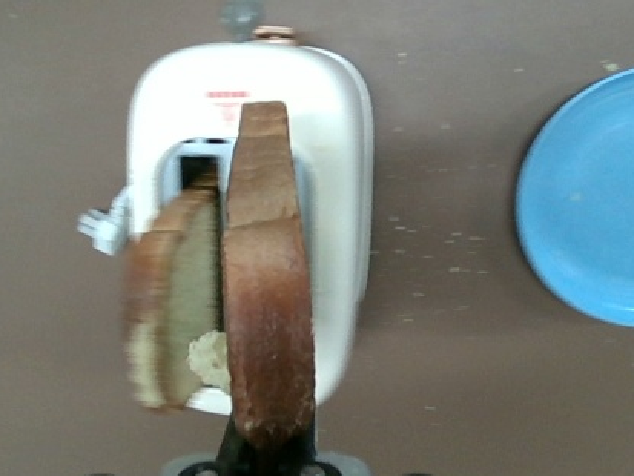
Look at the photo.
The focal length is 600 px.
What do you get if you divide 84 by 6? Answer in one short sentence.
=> 84 divided by 6 is 14.
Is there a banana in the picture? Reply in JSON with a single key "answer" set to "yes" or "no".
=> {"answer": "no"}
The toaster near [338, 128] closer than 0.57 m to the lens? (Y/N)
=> Y
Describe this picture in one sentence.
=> A gripper holds a slice of bread over a white toaster that has another slice in it, with a blue plate to the right on a brown surface scattered with crumbs.
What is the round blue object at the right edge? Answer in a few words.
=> A blue plate
